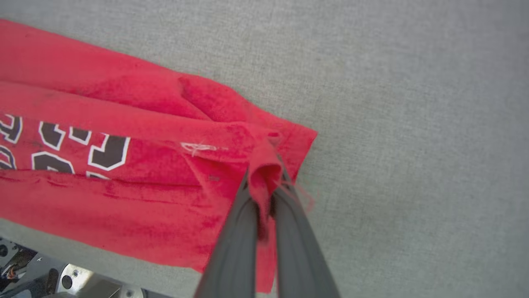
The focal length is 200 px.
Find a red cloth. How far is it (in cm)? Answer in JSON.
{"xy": [180, 135], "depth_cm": 14.7}
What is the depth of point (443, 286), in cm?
16.3
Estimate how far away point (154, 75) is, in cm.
15.2
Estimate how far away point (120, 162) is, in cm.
16.0
